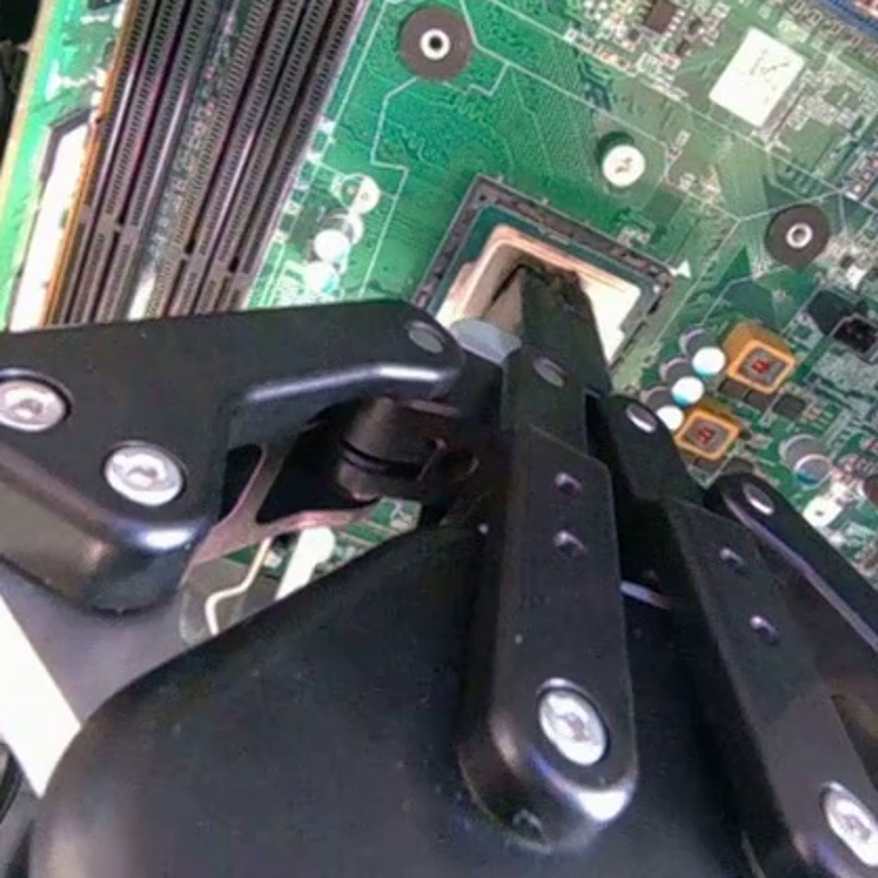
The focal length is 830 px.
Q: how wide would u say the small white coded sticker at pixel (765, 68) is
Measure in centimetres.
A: 1.1cm
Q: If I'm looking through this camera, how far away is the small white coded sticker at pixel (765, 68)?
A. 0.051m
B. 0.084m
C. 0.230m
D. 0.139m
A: D.
